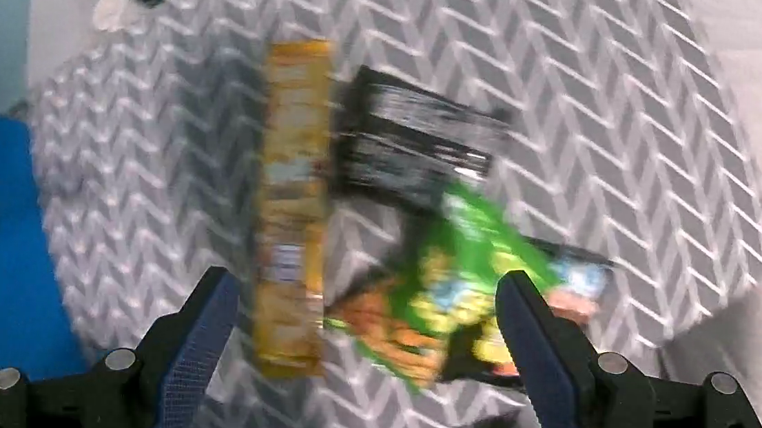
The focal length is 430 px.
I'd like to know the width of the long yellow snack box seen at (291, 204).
4.8 centimetres
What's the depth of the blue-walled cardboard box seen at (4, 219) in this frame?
27.4 centimetres
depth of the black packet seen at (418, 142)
24.8 centimetres
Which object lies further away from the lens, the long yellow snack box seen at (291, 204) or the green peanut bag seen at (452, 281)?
the long yellow snack box
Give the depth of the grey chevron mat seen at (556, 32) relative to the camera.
26.7 centimetres
